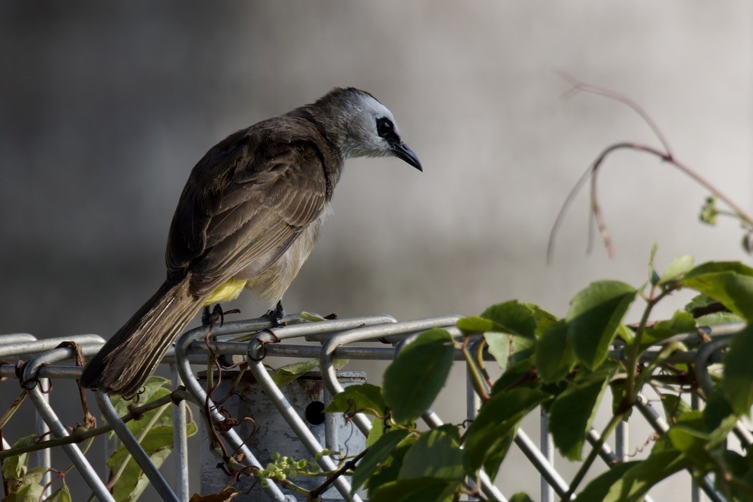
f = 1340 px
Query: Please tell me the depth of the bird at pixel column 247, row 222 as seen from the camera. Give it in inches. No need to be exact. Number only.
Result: 21
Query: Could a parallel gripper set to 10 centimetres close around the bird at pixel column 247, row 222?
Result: yes
